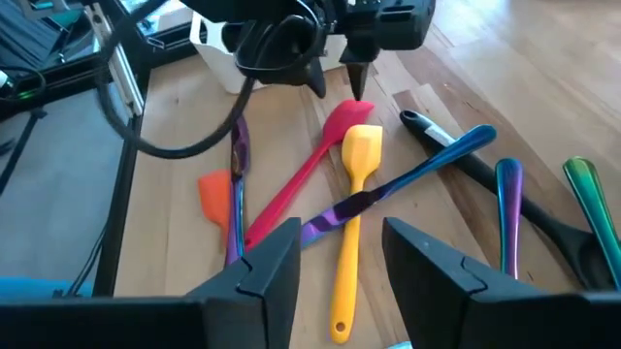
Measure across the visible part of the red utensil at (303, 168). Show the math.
True size ≈ 19.1 cm
Endpoints: (245, 236), (361, 101)
Size in the image = √((361 − 245)² + (236 − 101)²) = 178 px
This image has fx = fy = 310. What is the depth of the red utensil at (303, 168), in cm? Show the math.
Depth = focal length × true size / size in the image = 310 × 19.1 / 178 = 33.3 cm
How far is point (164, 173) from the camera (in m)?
0.360
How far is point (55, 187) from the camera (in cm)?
161.6
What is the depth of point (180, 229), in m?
0.310
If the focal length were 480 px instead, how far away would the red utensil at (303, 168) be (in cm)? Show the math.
Depth = focal length × true size / size in the image = 480 × 19.1 / 178 = 51.5 cm
